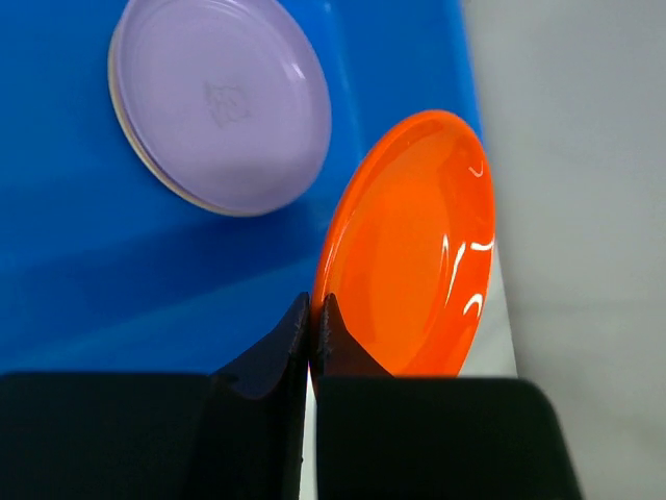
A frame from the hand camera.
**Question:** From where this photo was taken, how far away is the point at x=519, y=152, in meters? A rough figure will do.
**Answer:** 0.71 meters.

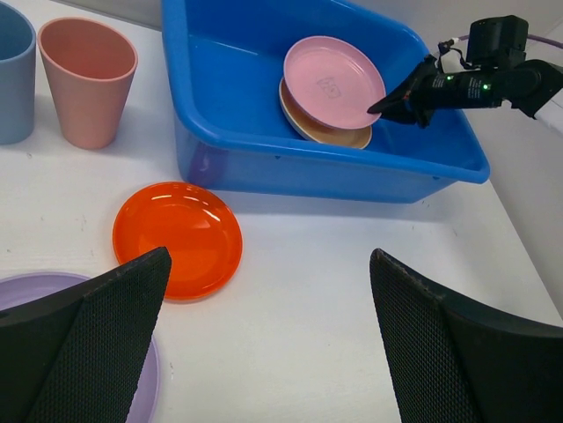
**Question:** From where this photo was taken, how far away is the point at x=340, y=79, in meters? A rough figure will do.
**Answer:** 0.65 meters.

